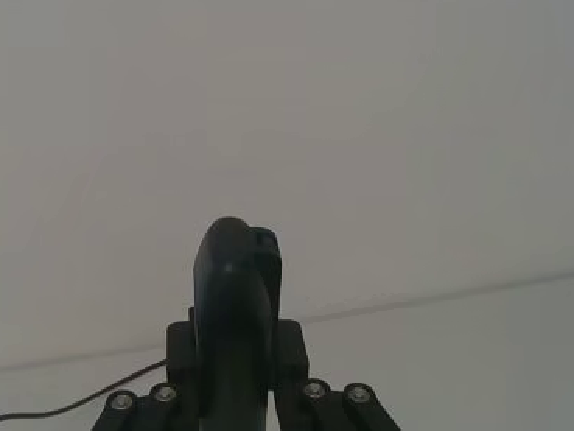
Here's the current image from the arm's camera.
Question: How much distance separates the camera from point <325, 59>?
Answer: 59.1 cm.

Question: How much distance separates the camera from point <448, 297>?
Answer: 68.6 cm.

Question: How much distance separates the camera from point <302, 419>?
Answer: 14.9 cm.

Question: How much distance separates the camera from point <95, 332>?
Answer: 78.8 cm.

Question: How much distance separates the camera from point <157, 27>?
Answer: 59.8 cm.

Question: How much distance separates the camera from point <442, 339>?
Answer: 58.7 cm.

